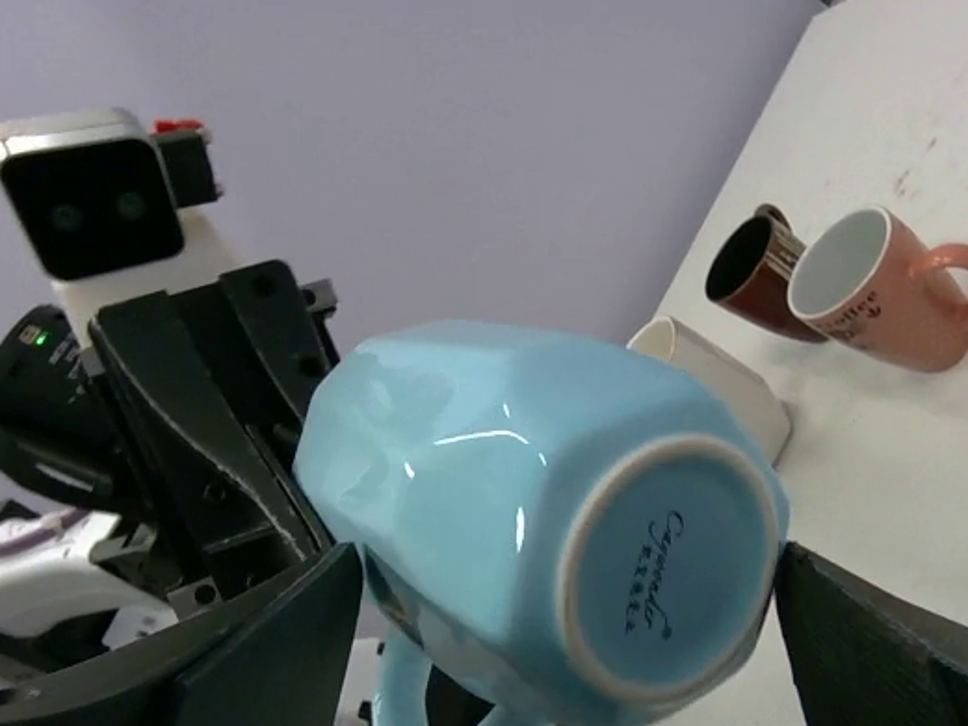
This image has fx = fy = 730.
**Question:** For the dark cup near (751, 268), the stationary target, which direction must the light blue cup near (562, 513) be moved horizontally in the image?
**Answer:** right

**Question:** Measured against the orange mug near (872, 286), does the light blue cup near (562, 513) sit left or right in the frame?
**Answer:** left

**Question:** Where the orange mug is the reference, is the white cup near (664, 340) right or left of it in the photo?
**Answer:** left

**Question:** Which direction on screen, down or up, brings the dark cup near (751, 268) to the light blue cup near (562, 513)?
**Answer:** down

